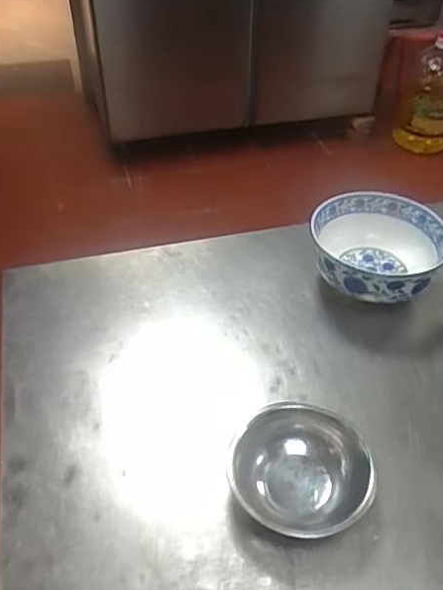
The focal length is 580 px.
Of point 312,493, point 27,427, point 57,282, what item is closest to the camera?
point 312,493

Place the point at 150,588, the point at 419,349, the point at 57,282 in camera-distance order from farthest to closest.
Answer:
the point at 57,282 → the point at 419,349 → the point at 150,588

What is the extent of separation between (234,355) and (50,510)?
0.243m

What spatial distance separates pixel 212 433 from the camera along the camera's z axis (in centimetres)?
58.8

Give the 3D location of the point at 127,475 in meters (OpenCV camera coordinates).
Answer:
(-0.088, 0.171, 0.558)

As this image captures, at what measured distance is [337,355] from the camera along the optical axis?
0.651m

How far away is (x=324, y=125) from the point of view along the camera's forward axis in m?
2.334

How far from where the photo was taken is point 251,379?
2.074 feet

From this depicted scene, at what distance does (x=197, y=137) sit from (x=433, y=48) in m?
0.939

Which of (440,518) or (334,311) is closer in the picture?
(440,518)

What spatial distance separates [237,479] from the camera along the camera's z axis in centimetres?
50.7

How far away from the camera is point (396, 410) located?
0.602 metres

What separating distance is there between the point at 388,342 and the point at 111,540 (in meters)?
0.368

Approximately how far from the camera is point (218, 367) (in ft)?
2.117

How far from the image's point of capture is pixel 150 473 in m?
0.559

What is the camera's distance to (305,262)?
2.477ft

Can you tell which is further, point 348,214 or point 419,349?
point 348,214

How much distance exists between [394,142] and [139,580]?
7.182 feet

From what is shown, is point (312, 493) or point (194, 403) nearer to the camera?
point (312, 493)

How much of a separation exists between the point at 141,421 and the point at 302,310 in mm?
235

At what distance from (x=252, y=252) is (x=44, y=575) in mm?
453

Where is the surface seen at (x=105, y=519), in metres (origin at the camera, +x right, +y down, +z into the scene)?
(-0.101, 0.197, 0.519)

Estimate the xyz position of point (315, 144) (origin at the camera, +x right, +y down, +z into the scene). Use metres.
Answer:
(0.388, -0.622, 2.356)
